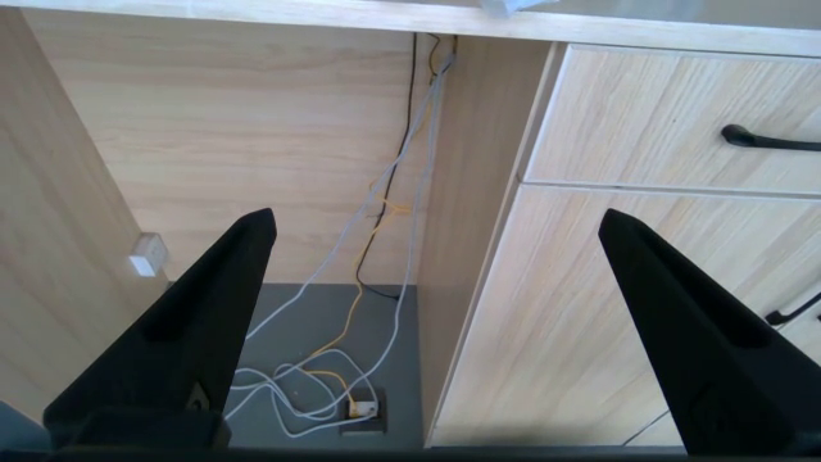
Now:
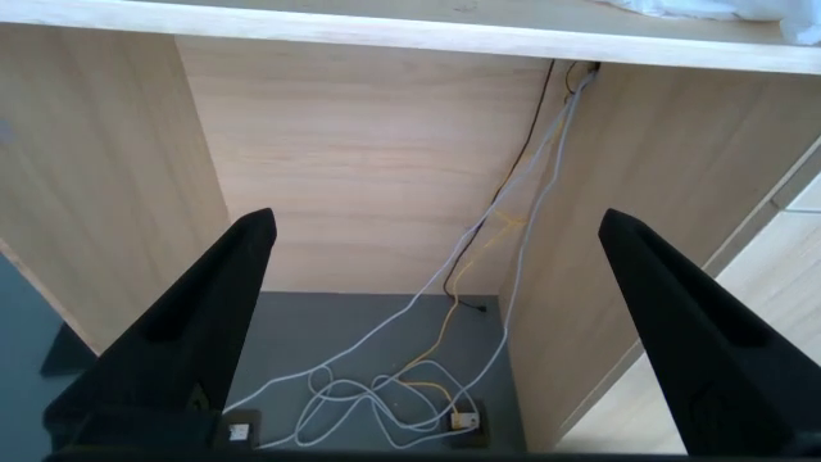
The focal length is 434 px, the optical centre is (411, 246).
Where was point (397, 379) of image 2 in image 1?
[300, 367]
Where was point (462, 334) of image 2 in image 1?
[373, 324]
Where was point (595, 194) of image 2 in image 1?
[452, 178]
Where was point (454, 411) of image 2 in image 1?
[350, 399]
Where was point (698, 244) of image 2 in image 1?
[487, 223]
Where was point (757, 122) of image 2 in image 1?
[512, 94]
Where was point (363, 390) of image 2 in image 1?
[263, 379]
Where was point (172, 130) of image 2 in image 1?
[26, 113]
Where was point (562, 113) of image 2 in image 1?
[428, 97]
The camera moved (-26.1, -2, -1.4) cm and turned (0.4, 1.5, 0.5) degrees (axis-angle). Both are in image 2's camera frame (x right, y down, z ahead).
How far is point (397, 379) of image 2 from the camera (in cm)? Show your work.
Match in image 1: (300, 367)
Lens distortion: small
Without the rotation = (300, 367) rotated by (-0.4, -1.5, -0.5) degrees = (289, 372)
Shift in x = 289 - 397 = -108 px
Pixels from centre = 289 - 411 = -122 px
Depth = (focal length × move right - pixels from centre × move ahead) / shift = (434 × (-26.1) - (-122) × (-1.4)) / (-108) = (-11327.4 - 170.8) / (-108) = -11498.2 / (-108) = 106.5 cm
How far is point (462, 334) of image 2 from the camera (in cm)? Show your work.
Match in image 1: (373, 324)
Lens distortion: small
Without the rotation = (373, 324) rotated by (-0.4, -1.5, -0.5) degrees = (362, 328)
Shift in x = 362 - 462 = -100 px
Pixels from centre = 362 - 411 = -49 px
Depth = (focal length × move right - pixels from centre × move ahead) / shift = (434 × (-26.1) - (-49) × (-1.4)) / (-100) = (-11327.4 - 68.6) / (-100) = -11396 / (-100) = 114.0 cm
